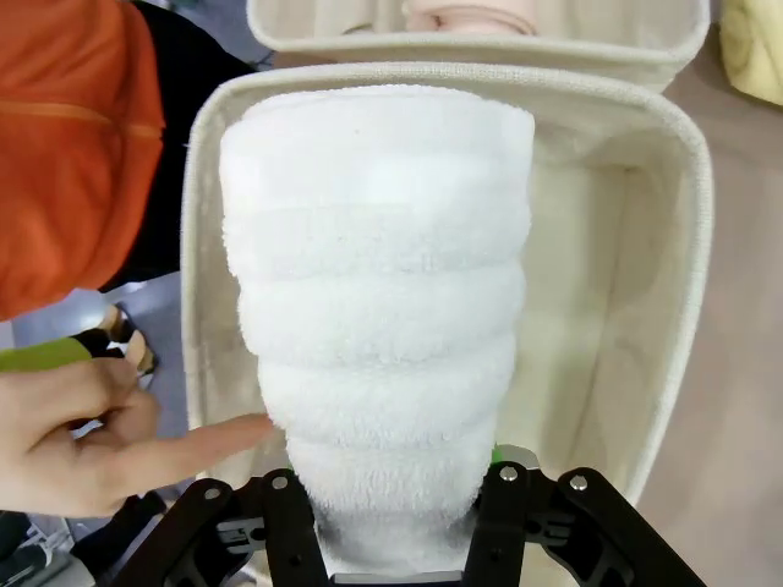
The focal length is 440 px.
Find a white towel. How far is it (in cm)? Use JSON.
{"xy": [381, 305], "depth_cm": 8.4}
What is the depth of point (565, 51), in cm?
14.6
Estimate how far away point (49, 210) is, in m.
0.312
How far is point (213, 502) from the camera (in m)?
0.094
